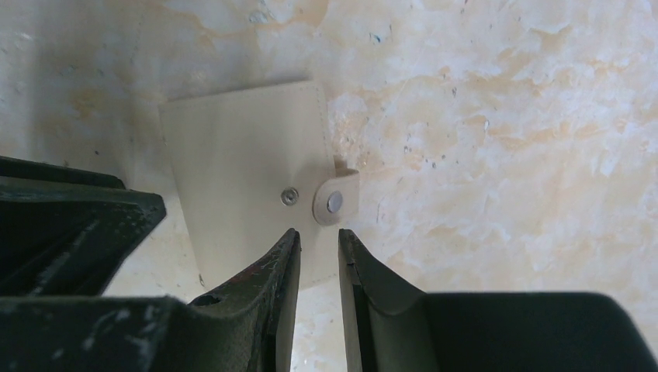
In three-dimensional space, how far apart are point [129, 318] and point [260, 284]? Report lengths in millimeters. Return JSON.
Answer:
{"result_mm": 54}
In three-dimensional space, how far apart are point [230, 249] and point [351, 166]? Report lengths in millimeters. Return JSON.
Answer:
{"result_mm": 77}
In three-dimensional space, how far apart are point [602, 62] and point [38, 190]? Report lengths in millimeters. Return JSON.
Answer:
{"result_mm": 286}
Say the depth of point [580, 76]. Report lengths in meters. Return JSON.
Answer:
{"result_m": 0.204}
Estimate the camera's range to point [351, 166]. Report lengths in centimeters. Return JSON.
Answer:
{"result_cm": 18.6}
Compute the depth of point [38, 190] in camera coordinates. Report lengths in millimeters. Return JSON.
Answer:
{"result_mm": 95}
